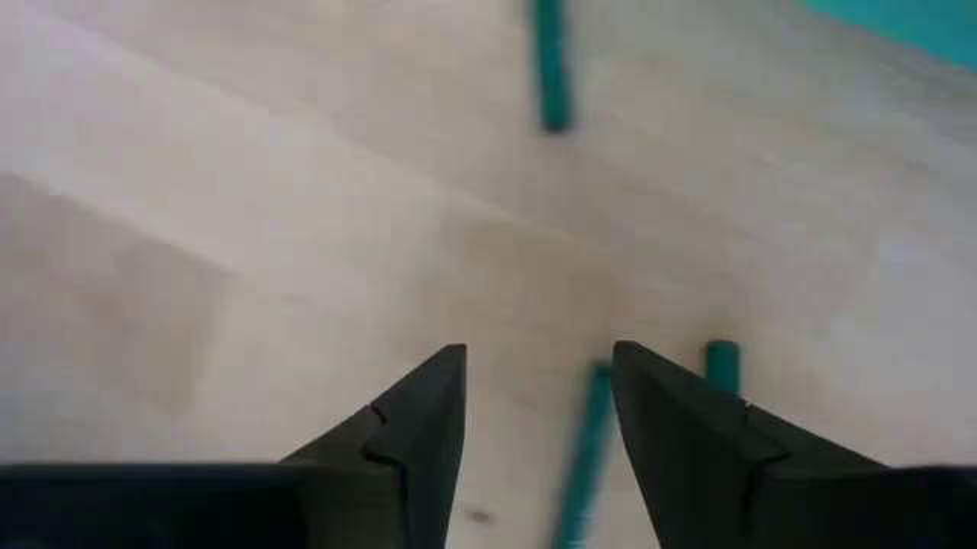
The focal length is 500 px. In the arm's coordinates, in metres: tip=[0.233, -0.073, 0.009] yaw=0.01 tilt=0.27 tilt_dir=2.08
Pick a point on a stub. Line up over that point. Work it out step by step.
Stub: at (719, 366)
Going straight down, the gripper lands at: (540, 341)
Offset right in the picture ≈ 0.043 m
Offset up in the picture ≈ -0.004 m
Picture right, in the arm's axes = (cos(yaw), sin(yaw)) = (cos(0.01), sin(0.01)) = (1.000, 0.010)
Picture up, in the arm's axes = (-sin(yaw), cos(yaw)) = (-0.010, 1.000)
Move = offset right · picture right + offset up · picture up = 0.043 · (1.000, 0.010) + (-0.004) · (-0.010, 1.000) = (0.043, -0.004) m
Goal = tip + move = (0.233, -0.073) + (0.043, -0.004) = (0.276, -0.077) m
Distance to move = √(0.043² + (-0.004)²) = 0.043 m
Lined up before moving (within 0.02 m)? 0.043 ≥ 0.02, so no
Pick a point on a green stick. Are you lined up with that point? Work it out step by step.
Green stick: at (580, 443)
Going straight down, the gripper lands at: (540, 341)
Offset right in the picture ≈ 0.011 m
Offset up in the picture ≈ -0.026 m
Picture right, in the arm's axes = (cos(yaw), sin(yaw)) = (cos(0.01), sin(0.01)) = (1.000, 0.010)
Picture up, in the arm's axes = (-sin(yaw), cos(yaw)) = (-0.010, 1.000)
Move = offset right · picture right + offset up · picture up = 0.011 · (1.000, 0.010) + (-0.026) · (-0.010, 1.000) = (0.011, -0.026) m
Goal = tip + move = (0.233, -0.073) + (0.011, -0.026) = (0.244, -0.099) m
Distance to move = √(0.011² + (-0.026)²) = 0.028 m
Lined up (within 0.02 m)? 0.028 ≥ 0.02, so no
